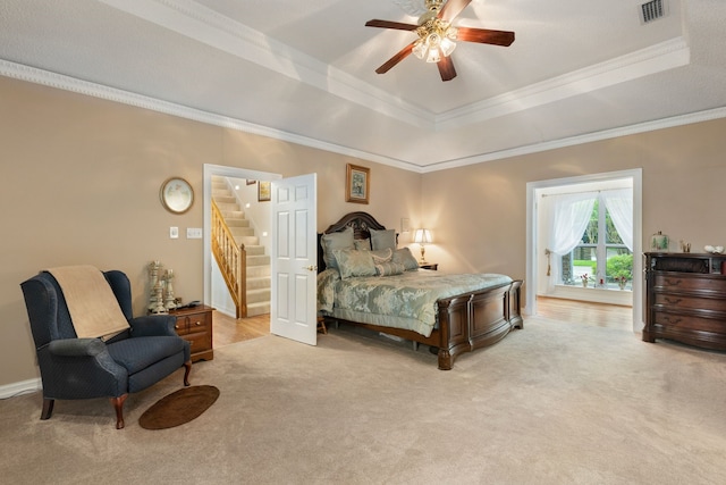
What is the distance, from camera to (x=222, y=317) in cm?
570

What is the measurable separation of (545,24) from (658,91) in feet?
6.13

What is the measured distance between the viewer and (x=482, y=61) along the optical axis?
3693mm

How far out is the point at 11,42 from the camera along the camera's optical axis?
2.76 m

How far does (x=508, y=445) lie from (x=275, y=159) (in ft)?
13.7

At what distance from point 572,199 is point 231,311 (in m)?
7.25

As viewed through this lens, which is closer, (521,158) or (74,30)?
(74,30)

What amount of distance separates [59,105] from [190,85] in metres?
1.14

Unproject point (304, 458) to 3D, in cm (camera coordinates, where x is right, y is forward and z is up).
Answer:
(-34, 203, -127)

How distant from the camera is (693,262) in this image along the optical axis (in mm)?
4055

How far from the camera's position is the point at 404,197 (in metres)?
6.76

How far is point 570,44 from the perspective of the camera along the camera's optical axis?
3381 millimetres

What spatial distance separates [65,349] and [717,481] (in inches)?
156

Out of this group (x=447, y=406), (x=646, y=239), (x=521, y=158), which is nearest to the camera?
(x=447, y=406)

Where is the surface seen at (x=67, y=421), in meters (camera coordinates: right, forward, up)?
(-2.11, 2.45, -1.28)

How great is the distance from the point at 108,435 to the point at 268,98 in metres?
3.44

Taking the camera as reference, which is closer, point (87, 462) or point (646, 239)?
point (87, 462)

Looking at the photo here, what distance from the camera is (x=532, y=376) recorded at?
10.5ft

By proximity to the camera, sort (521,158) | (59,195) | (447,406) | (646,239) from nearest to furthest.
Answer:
1. (447,406)
2. (59,195)
3. (646,239)
4. (521,158)

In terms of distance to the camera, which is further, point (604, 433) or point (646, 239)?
point (646, 239)

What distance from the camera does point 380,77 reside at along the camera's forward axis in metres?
4.11

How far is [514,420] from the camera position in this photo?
2.42m

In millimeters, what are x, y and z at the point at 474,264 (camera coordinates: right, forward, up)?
(2056, 6320, -397)
